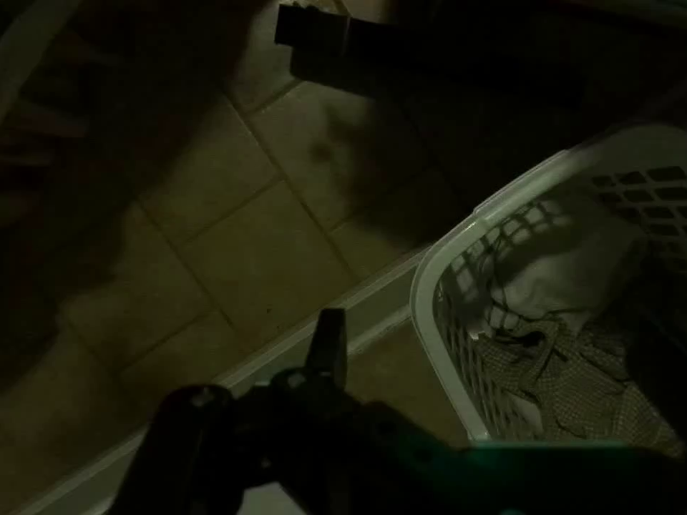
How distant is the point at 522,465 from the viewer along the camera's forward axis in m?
0.090

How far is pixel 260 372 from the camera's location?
0.832 metres

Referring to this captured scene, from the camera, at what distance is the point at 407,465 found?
8.2 cm

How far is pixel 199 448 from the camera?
9.6cm

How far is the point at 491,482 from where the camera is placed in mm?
76

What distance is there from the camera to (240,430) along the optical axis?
11.1cm

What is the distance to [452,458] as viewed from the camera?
8.4 cm

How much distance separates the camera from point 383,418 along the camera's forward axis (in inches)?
3.75

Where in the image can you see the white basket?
(424, 307)
